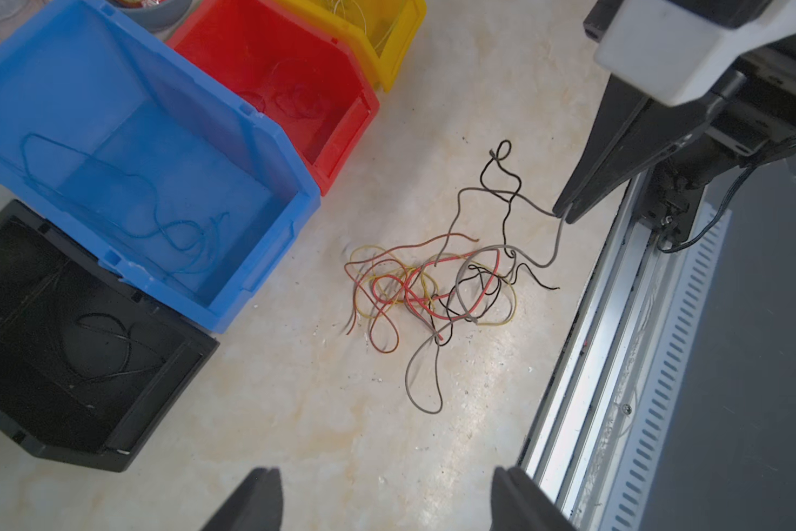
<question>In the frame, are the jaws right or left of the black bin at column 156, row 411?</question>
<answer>Right</answer>
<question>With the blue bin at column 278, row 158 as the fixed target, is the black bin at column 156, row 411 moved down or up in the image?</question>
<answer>Up</answer>
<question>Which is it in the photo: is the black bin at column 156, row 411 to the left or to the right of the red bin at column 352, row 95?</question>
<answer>Left</answer>
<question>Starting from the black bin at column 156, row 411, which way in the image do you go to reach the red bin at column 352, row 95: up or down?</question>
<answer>Up</answer>
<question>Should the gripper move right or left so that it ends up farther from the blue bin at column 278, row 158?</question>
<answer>Right</answer>
